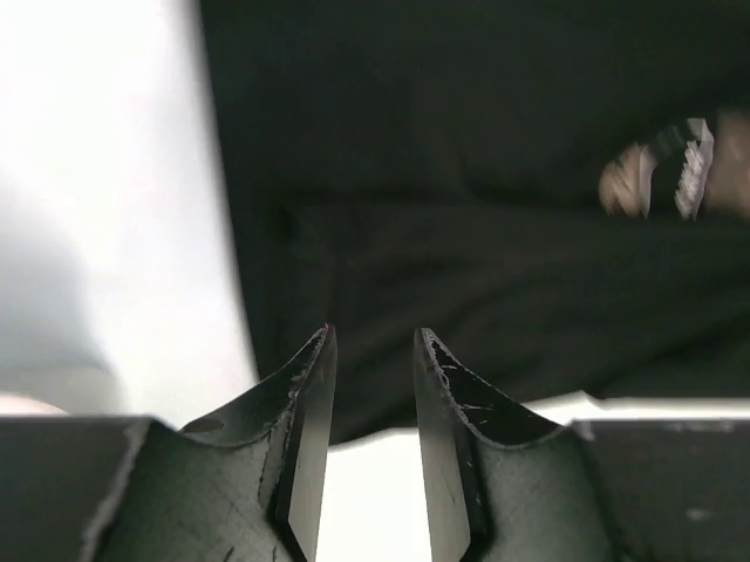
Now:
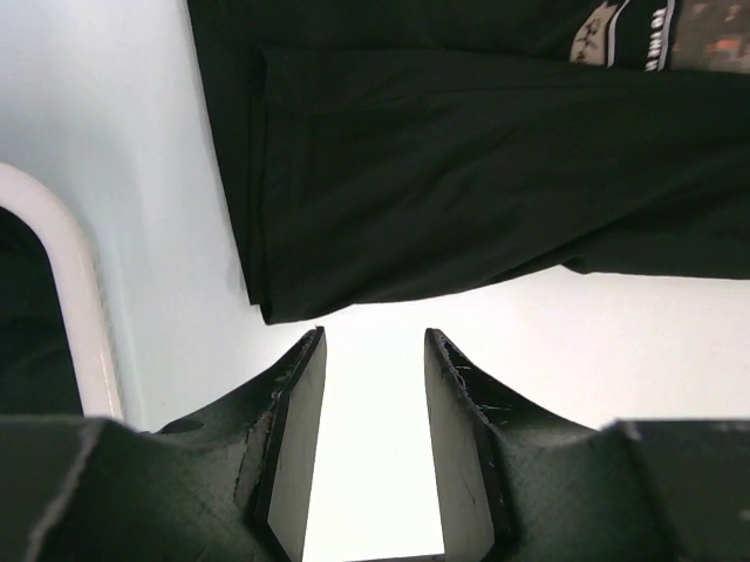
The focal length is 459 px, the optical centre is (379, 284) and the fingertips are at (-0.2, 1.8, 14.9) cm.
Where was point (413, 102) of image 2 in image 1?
[438, 251]
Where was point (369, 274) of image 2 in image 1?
[399, 403]
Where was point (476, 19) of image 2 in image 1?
[508, 168]
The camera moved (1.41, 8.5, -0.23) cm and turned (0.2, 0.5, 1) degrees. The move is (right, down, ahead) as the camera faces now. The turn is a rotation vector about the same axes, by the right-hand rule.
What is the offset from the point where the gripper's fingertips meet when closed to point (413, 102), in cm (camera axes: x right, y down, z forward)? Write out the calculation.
Same point in image 1: (438, 251)
Lens distortion: small
Without the rotation = (438, 251) rotated by (-0.2, -0.5, -1) degrees = (433, 252)
Shift in y = 252 - 102 = 150 px
Pixels from centre = 252 - 284 = -32 px
Depth = (focal length * move down - pixels from centre * move ahead) / shift = (459 * 8.5 - (-32) * (-0.23)) / 150 = (3901.5 - 7.36) / 150 = 3894.14 / 150 = 26.0 cm
Right of the camera = (x - centre x) * depth / focal length = (413 - 379) * 26.0 / 459 = 1.9 cm
Down from the camera = (y - centre y) * depth / focal length = (102 - 284) * 26.0 / 459 = -10.3 cm
From the fingertips = (right, down, depth) - fingertips = (1.9, -10.3, 26.0) - (-0.2, 1.8, 14.9) = (2.1, -12.1, 11.1) cm
Between the fingers? no
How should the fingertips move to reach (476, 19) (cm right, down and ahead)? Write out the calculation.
Same point in image 1: (508, 168)
Lens distortion: small
Without the rotation = (508, 168) rotated by (-0.2, -0.5, -1) degrees = (502, 168)
Shift in y = 168 - 19 = 149 px
Pixels from centre = 168 - 284 = -116 px
Depth = (focal length * move down - pixels from centre * move ahead) / shift = (459 * 8.5 - (-116) * (-0.23)) / 149 = (3901.5 - 26.68) / 149 = 3874.82 / 149 = 26.0 cm
Right of the camera ~ 5.6 cm
Down from the camera ~ -15.2 cm
From the fingertips = (right, down, depth) - fingertips = (5.6, -15.2, 26.0) - (-0.2, 1.8, 14.9) = (5.8, -17.0, 11.1) cm
Between the fingers? no
